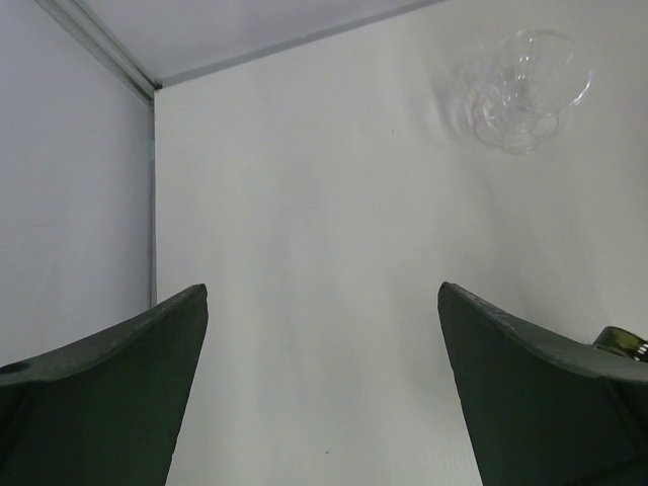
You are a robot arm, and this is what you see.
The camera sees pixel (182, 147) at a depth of 57 centimeters.
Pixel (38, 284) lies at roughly 39 centimeters from the camera.
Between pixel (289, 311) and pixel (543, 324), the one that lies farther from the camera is pixel (289, 311).
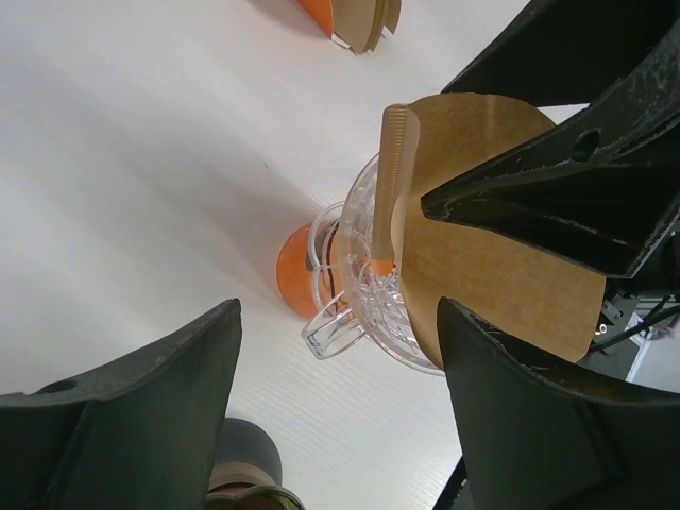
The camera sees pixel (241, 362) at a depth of 34 centimeters.
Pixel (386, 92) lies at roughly 41 centimeters from the camera.
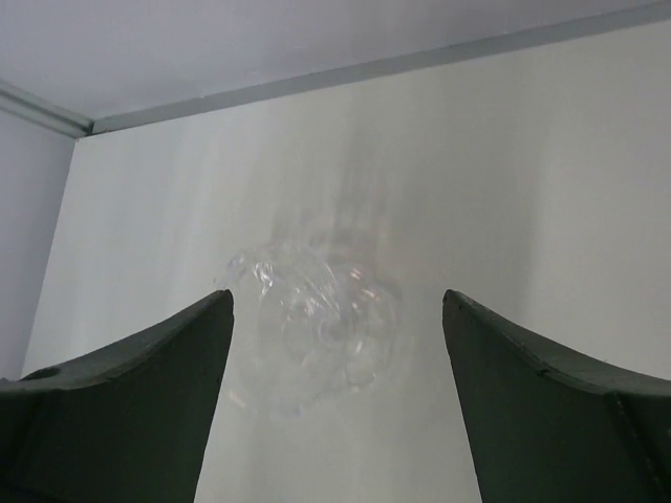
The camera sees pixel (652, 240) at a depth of 22 centimeters.
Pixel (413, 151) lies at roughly 30 centimeters from the camera.
